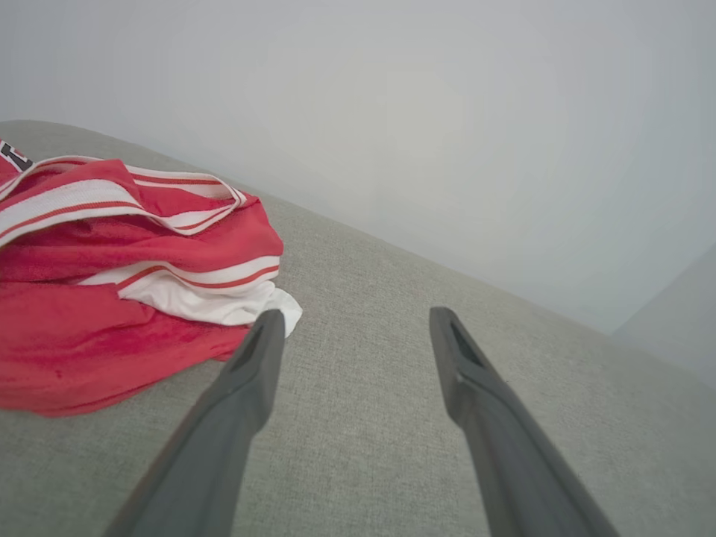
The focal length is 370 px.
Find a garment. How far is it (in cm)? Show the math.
Pixel: (83, 267)
Edge pixels: (62, 414), (103, 160)
Size in pixels = √((103 − 62)² + (414 − 160)²) = 257 px
Actual size ≈ 13.6 cm
Depth = focal length × actual size ÷ size in pixels = 370 × 13.6 ÷ 257 = 19.6 cm
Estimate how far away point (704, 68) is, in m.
0.483
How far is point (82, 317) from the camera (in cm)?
18.4
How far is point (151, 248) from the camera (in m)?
0.202
